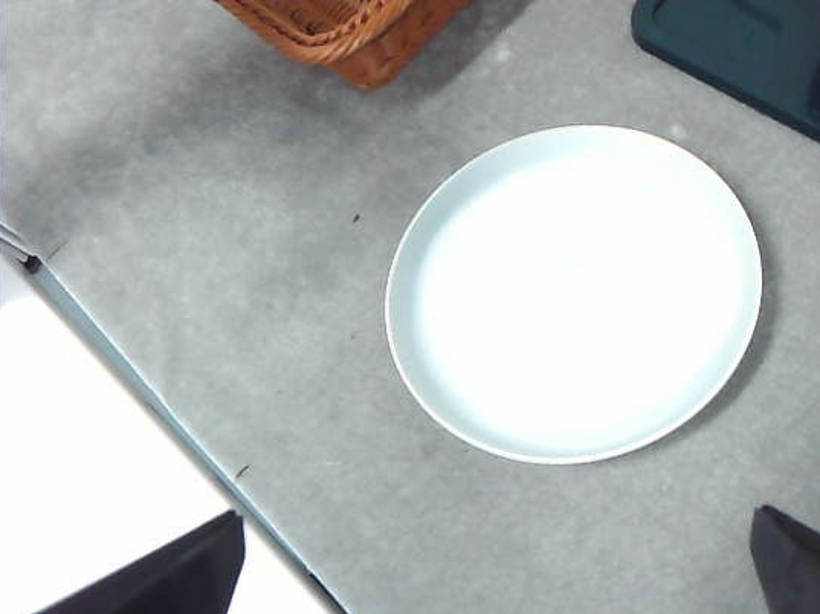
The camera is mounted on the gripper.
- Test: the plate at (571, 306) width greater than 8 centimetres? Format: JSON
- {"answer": true}
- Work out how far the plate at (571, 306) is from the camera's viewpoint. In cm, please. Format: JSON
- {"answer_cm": 35}
